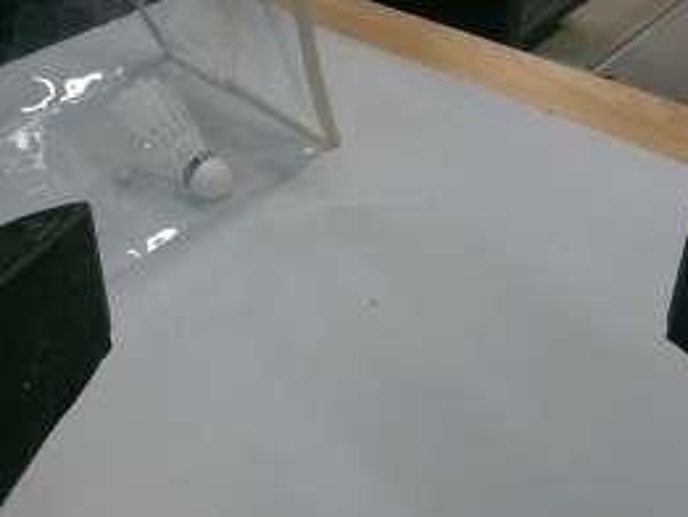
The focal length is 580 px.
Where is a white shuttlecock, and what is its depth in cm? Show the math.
Location: (167, 151)
Endpoints: (137, 167), (196, 127)
Size in pixels = sqrt((196 - 137)^2 + (167 - 127)^2) = 71 px
True size ≈ 5.2 cm
Depth = focal length * true size / size in pixels = 580 * 5.2 / 71 = 42.5 cm
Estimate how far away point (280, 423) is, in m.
0.251
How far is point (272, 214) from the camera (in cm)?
34.7
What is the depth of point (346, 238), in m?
0.329
